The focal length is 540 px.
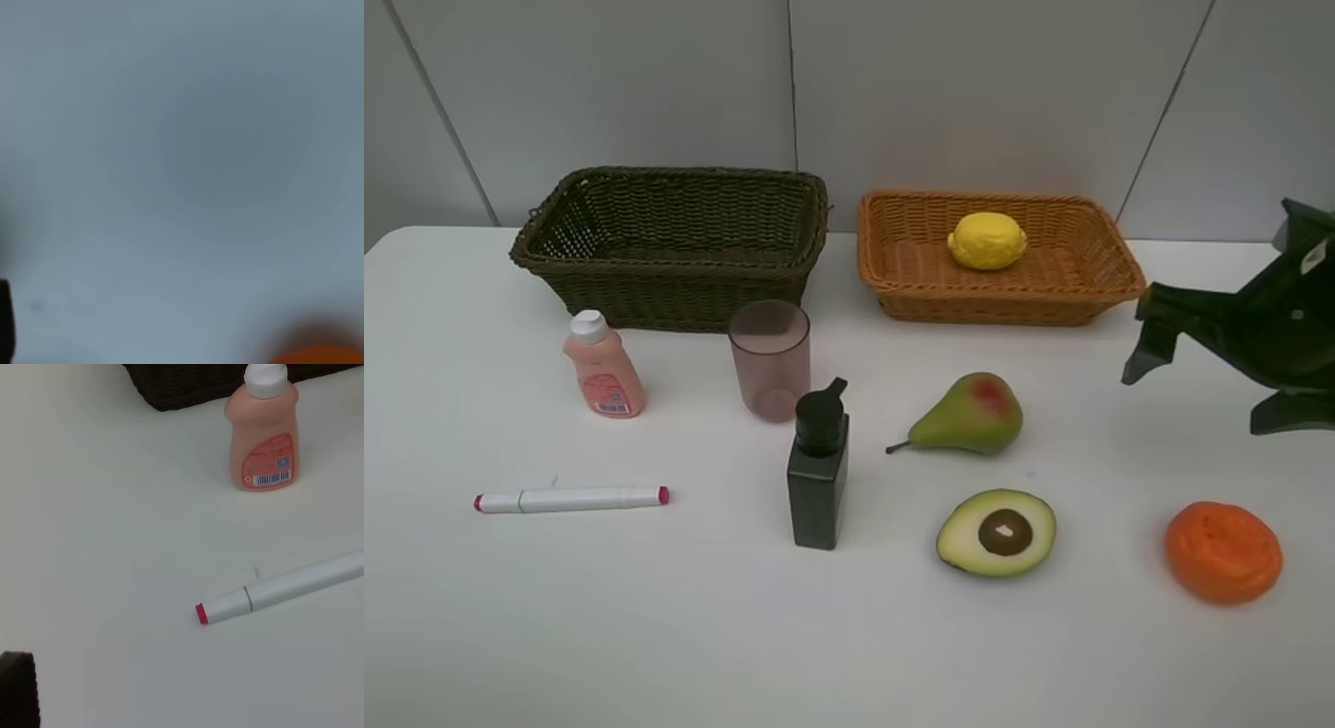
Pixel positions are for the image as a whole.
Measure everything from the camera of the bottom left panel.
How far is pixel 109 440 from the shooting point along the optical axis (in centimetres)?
49.5

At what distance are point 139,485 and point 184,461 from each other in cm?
4.6

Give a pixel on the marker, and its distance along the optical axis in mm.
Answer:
(303,580), 383 mm

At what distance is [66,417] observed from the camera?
0.518 meters

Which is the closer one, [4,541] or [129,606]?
[129,606]

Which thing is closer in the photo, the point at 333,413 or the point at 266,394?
the point at 266,394

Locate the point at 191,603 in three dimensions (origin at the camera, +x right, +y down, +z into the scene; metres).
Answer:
(0.007, 0.042, 0.395)

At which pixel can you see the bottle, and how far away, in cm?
[264, 441], 39.8 cm

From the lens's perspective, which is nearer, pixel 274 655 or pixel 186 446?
pixel 274 655

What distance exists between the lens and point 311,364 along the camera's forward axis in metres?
0.495

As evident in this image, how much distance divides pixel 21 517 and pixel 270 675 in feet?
0.792

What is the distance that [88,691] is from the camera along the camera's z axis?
1.205 ft

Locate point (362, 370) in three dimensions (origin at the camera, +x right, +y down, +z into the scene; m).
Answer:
(0.170, -0.166, 0.510)

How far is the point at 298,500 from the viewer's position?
43.5 cm

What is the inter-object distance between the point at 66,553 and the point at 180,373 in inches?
7.18

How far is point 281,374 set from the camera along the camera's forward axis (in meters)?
0.358

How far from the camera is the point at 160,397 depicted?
0.487m

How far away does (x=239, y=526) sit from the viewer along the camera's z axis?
16.82 inches

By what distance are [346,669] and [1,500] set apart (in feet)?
1.013
